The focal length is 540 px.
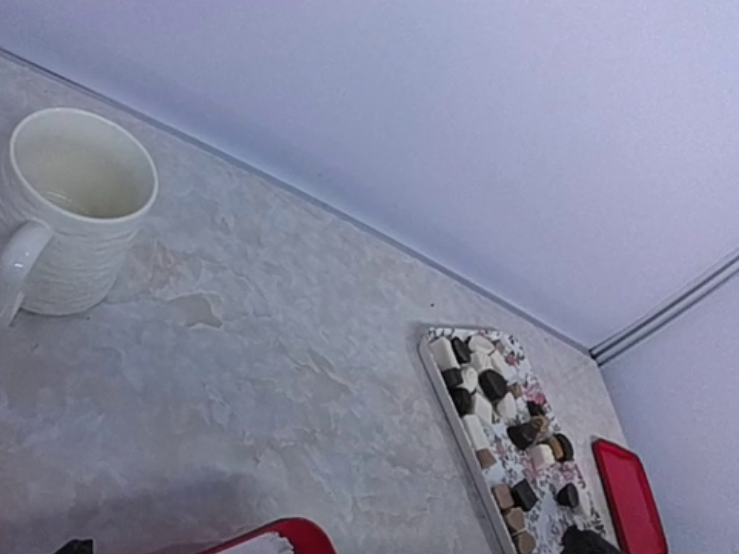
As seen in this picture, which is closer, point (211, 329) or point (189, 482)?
point (189, 482)

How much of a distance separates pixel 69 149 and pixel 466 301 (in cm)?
50.8

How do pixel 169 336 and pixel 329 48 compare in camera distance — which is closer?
pixel 169 336

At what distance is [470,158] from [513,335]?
26.5 centimetres

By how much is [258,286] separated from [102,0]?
11.38 inches

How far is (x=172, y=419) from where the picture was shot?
0.31 meters

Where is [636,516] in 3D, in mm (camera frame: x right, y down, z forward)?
(407, 349, 692)

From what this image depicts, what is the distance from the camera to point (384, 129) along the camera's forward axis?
0.55 metres

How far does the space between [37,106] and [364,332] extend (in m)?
0.35

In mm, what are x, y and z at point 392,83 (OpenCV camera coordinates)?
(25, -191, 514)

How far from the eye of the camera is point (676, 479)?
79.3cm

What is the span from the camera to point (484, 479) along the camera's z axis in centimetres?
47.2

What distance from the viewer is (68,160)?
0.30m

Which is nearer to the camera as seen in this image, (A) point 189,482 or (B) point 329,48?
(A) point 189,482

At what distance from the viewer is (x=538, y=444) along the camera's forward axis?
0.56 m

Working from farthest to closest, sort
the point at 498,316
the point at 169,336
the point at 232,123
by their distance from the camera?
1. the point at 498,316
2. the point at 232,123
3. the point at 169,336

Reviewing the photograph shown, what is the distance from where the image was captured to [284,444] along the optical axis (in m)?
0.35

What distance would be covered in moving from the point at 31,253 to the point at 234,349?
0.18 m

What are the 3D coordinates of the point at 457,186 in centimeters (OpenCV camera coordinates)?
(10.3, -10.6, 62.7)

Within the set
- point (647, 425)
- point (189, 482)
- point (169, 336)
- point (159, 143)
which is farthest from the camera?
point (647, 425)

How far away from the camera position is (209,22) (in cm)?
42.9

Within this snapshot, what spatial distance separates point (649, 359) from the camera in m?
0.93

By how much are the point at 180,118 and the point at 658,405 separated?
0.90m
